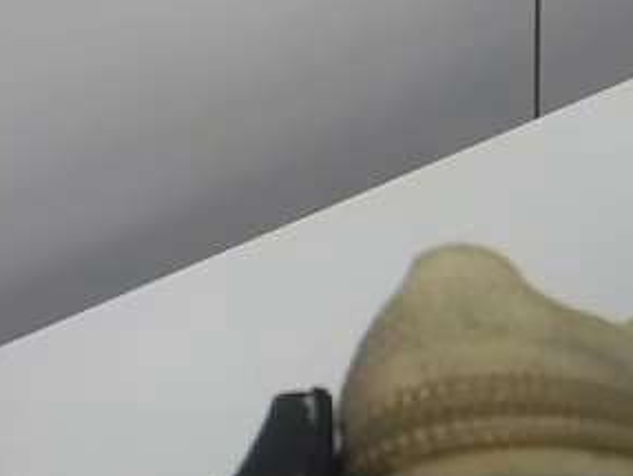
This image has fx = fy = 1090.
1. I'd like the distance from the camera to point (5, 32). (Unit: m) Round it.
Point (5, 32) sits about 0.49m away.
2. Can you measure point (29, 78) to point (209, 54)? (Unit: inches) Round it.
Roughly 4in.
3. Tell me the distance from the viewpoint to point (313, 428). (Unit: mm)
Looks like 108mm.
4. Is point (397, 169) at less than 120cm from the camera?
Yes.
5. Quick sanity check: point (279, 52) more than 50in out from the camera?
No.
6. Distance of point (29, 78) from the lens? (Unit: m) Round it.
The depth is 0.51m.
